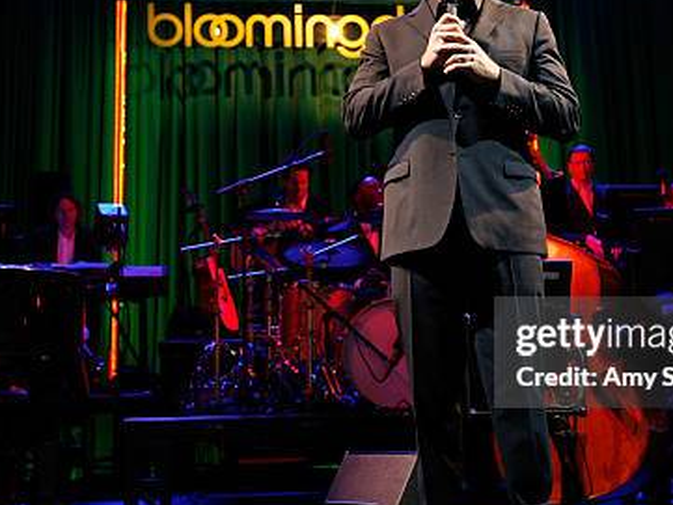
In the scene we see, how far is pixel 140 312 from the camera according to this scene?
8.69m

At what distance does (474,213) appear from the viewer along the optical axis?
9.34 ft

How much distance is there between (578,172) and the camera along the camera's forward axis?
24.9ft

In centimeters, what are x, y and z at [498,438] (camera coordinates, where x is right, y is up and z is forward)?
(42, -48, 289)

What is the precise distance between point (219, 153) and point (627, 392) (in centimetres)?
499

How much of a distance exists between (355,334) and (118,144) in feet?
10.6

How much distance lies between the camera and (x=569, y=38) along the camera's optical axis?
9446 mm

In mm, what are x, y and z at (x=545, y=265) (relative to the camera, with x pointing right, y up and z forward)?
(822, -52, 4382)

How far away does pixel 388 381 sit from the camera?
6496mm

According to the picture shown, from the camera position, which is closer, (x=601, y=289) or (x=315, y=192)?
(x=601, y=289)

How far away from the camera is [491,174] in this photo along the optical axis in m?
2.89

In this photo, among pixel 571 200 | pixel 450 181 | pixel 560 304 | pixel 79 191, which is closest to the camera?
pixel 450 181

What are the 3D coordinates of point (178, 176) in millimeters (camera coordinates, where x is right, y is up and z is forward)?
(-1272, 616, 9068)

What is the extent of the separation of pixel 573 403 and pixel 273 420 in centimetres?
155

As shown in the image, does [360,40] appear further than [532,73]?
Yes

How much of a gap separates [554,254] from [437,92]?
6.95 ft

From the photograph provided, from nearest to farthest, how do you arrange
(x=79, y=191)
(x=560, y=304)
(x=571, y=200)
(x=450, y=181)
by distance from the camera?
(x=450, y=181) → (x=560, y=304) → (x=571, y=200) → (x=79, y=191)

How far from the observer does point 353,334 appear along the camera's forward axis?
6.59 m

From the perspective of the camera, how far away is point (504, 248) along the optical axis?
9.35 feet

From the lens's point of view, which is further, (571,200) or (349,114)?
(571,200)

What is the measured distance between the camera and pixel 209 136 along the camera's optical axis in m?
9.15

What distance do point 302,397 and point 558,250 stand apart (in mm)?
2365

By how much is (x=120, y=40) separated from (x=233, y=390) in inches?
133
